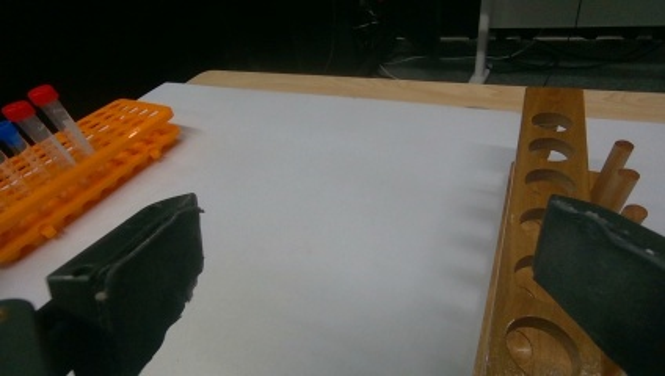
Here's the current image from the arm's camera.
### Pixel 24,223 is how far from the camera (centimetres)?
Approximately 33.8 cm.

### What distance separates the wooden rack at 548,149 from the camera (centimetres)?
About 20.3 cm.

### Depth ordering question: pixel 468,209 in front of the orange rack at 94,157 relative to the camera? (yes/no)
yes

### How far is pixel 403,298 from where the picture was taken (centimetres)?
The depth is 23.5 cm.

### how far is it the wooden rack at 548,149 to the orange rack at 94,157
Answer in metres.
It comes to 0.424 m.

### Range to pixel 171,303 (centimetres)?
7.2 cm or so.

